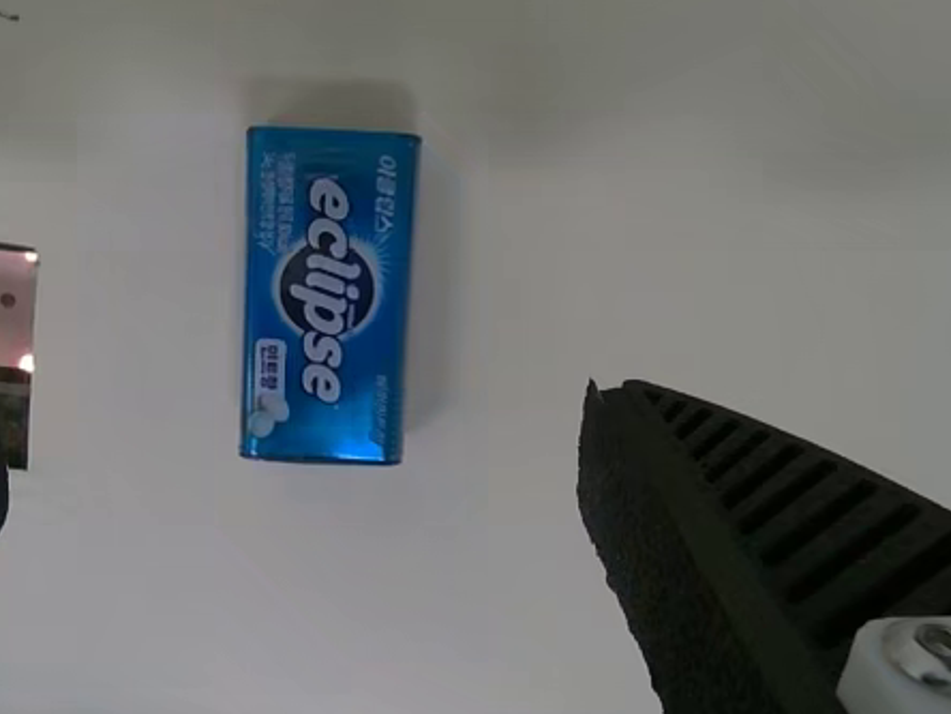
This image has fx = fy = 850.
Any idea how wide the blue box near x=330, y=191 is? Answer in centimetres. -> about 3.6 centimetres
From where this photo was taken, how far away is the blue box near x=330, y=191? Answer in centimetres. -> about 18.7 centimetres
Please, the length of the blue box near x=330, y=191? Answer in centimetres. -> about 7.5 centimetres
